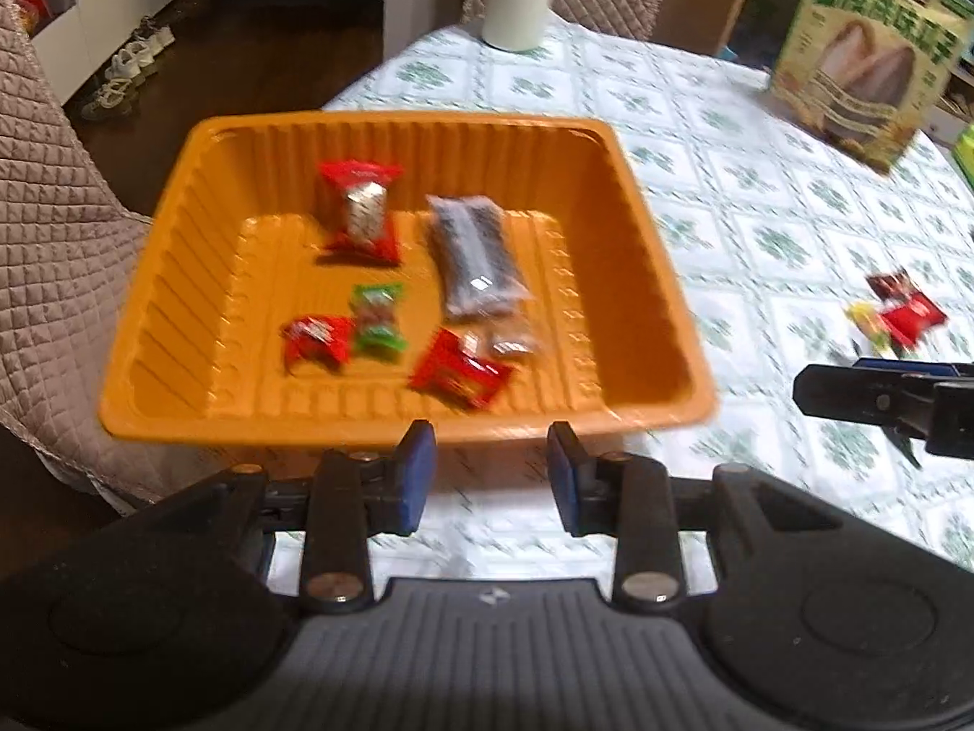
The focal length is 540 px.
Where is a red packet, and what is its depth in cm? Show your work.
Position in the image: (449, 370)
Endpoints: (424, 356), (494, 397)
Size in the image = √((494 - 424)² + (397 - 356)²) = 81 px
True size ≈ 4.2 cm
Depth = focal length × true size / size in the image = 540 × 4.2 / 81 = 28.0 cm
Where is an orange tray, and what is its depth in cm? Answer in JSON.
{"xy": [227, 266], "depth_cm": 30.1}
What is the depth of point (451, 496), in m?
0.25
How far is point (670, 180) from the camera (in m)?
0.42
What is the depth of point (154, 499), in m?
0.51
